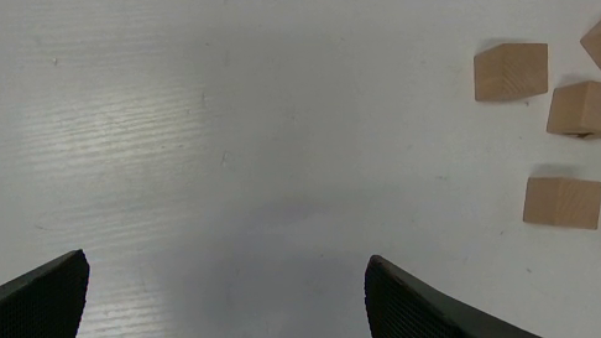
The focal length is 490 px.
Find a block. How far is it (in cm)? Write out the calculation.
Pixel: (558, 201)
Edges: (560, 226), (565, 178)
Span in pixels = √((565 - 560)² + (226 - 178)²) = 48 px
Actual span ≈ 3.0 cm
Distance from the camera = focal length × actual span / span in pixels = 490 × 3.0 / 48 = 30.6 cm
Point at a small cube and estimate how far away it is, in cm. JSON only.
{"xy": [588, 109], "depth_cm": 29.6}
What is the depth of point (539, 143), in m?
0.323
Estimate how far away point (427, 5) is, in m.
0.309
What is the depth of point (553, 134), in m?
0.324
